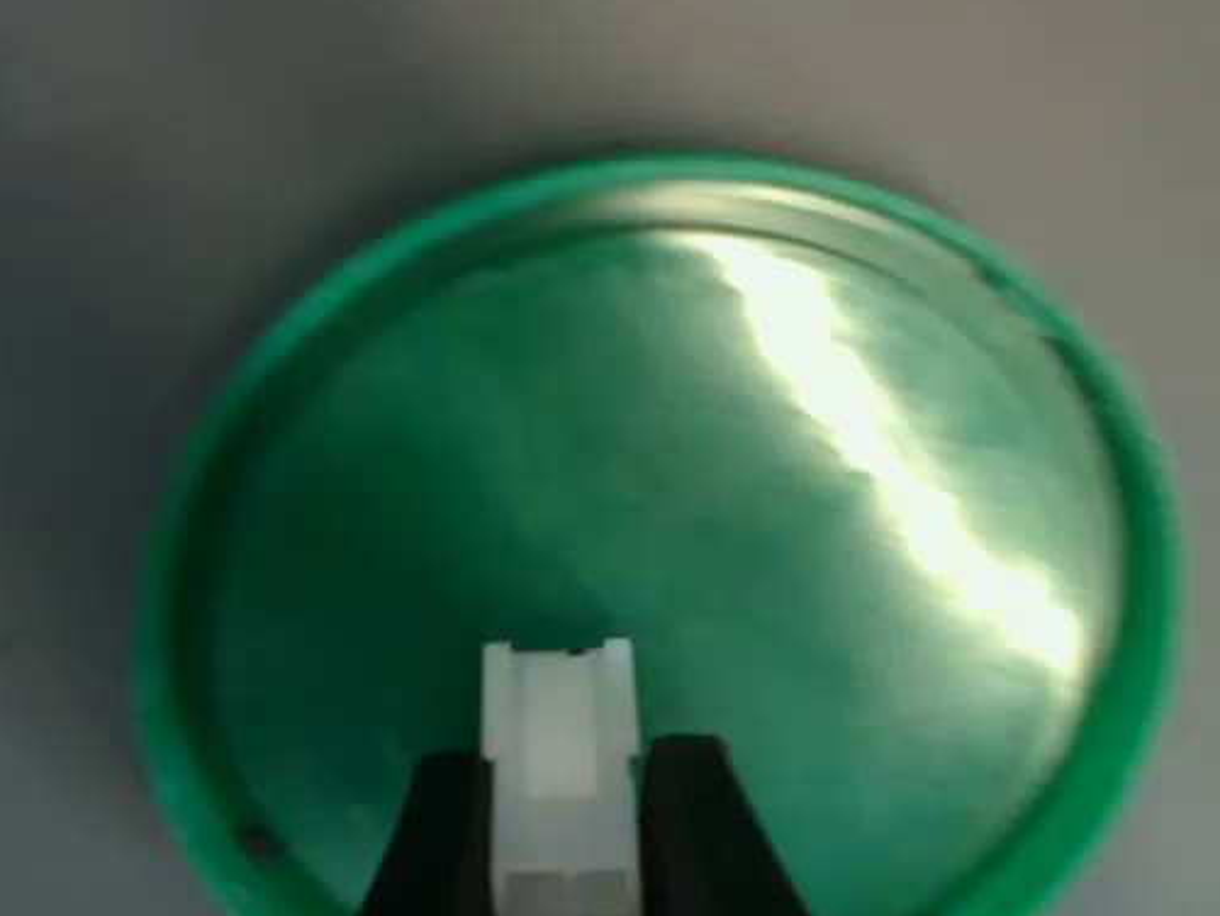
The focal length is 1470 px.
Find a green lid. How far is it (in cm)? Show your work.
Pixel: (332, 476)
Opposite edges: (152, 549), (1175, 609)
Apparent size = √((1175 - 152)² + (609 - 549)²) = 1025 px
True size ≈ 8.8 cm
Depth = focal length × true size / apparent size = 1470 × 8.8 / 1025 = 12.6 cm
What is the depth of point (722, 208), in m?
0.116
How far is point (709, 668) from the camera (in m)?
0.131
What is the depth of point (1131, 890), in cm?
13.9
